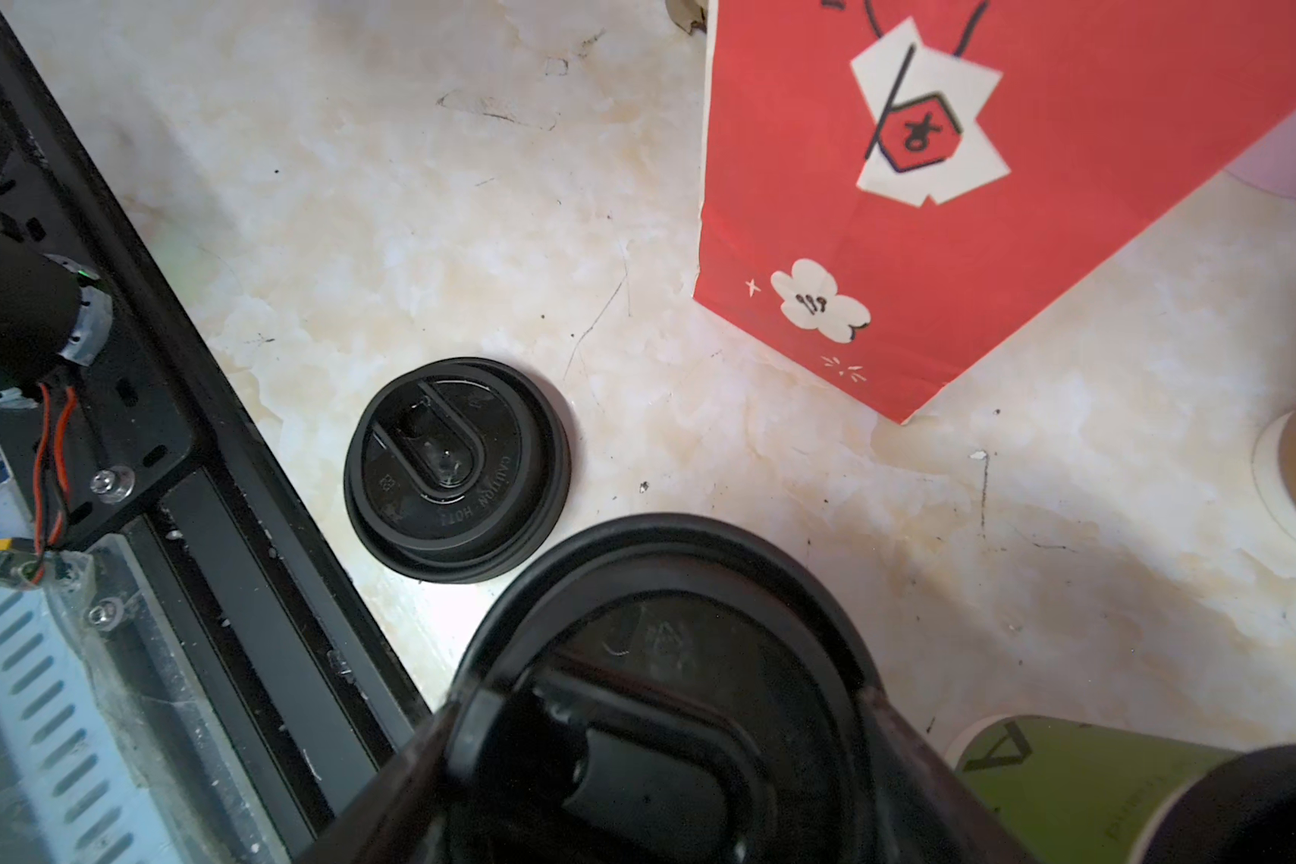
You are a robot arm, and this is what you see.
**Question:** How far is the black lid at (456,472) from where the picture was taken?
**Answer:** 19.9 cm

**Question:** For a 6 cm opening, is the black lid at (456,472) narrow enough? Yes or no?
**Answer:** no

